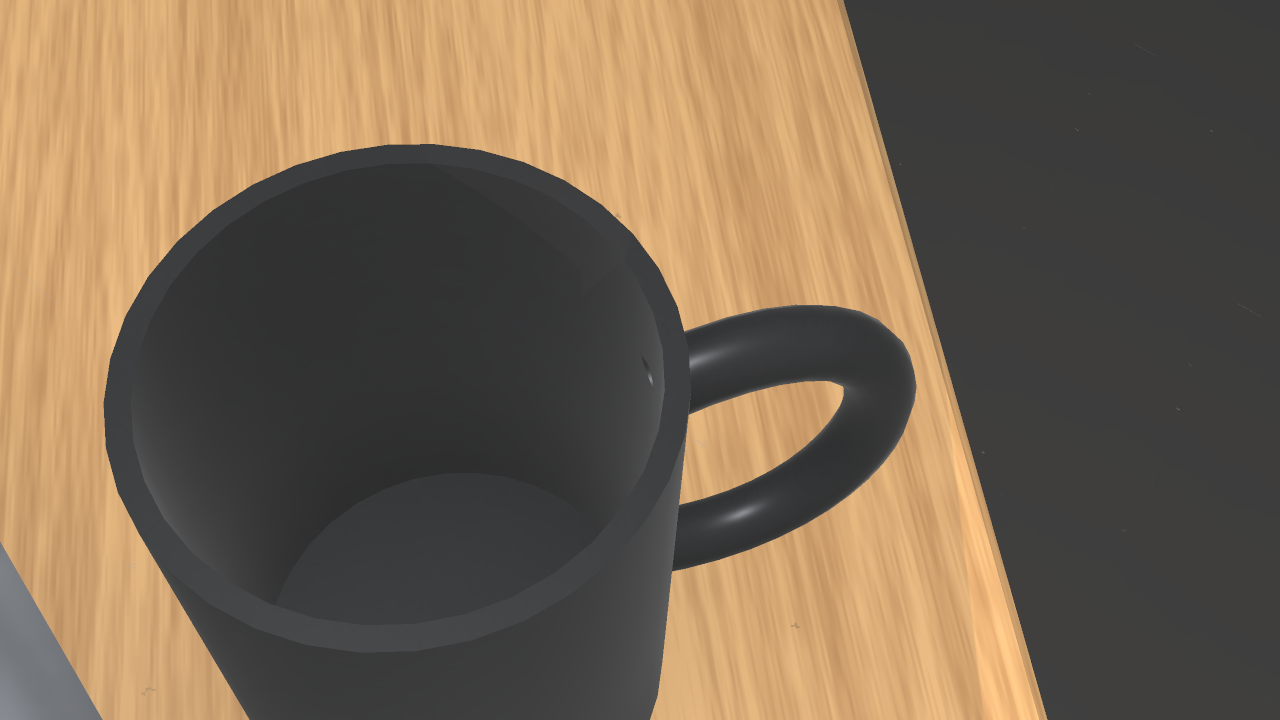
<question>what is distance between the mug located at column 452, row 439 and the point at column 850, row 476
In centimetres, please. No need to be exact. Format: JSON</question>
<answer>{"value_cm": 7}</answer>
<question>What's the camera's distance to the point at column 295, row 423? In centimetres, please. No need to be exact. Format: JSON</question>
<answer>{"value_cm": 24}</answer>
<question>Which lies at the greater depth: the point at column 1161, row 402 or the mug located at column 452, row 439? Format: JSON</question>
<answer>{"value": "point at column 1161, row 402"}</answer>
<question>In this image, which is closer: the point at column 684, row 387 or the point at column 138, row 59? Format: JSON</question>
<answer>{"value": "point at column 684, row 387"}</answer>
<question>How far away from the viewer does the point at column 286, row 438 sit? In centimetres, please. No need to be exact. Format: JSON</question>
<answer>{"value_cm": 24}</answer>
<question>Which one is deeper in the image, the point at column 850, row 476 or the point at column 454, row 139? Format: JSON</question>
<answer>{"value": "point at column 454, row 139"}</answer>
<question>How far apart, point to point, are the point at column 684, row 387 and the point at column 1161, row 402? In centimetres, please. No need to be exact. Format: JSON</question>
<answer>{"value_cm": 95}</answer>
